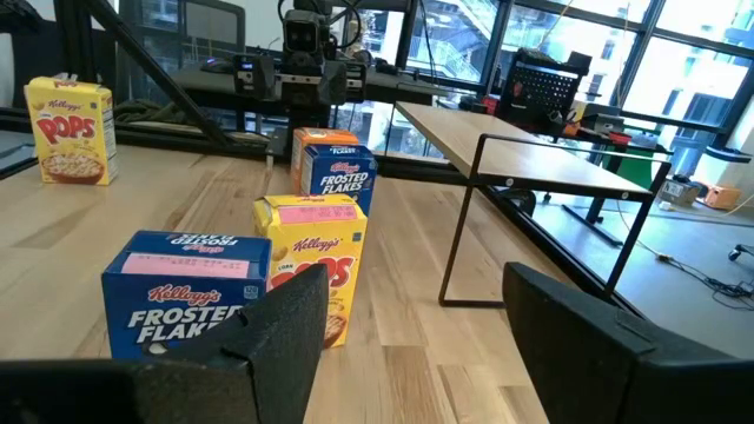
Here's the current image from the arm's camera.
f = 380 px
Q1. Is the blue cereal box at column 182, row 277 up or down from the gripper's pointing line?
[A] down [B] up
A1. A

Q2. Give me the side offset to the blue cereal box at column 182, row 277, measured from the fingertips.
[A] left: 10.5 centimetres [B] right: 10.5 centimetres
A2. A

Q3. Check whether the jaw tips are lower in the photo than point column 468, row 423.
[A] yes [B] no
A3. B

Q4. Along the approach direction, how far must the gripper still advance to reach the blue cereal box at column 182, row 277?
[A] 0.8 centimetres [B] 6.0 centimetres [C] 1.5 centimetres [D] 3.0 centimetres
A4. B

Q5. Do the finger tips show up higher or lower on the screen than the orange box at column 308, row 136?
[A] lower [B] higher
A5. A

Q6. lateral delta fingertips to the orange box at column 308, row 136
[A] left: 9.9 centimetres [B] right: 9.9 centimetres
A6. A

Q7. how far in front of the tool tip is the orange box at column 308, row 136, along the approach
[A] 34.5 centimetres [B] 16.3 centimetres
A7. A

